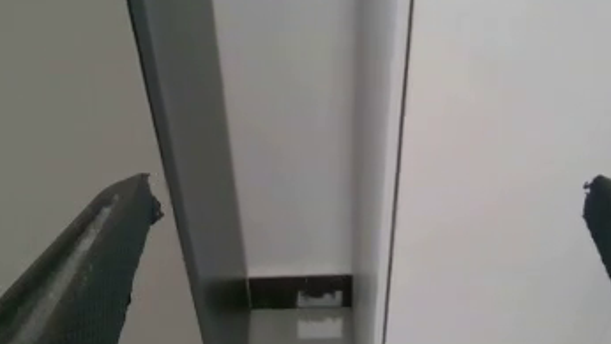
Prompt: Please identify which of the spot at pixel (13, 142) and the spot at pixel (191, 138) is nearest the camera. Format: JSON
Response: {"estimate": "spot at pixel (13, 142)"}

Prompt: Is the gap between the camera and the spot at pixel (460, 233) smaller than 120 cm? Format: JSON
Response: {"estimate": true}

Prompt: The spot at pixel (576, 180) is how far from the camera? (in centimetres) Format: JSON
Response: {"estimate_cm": 53.6}

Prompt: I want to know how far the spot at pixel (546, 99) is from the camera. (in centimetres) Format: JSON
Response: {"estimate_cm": 48.6}

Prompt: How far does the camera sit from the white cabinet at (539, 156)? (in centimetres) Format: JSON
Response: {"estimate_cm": 52.0}

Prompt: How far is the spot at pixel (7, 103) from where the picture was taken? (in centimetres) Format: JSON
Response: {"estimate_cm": 48.0}

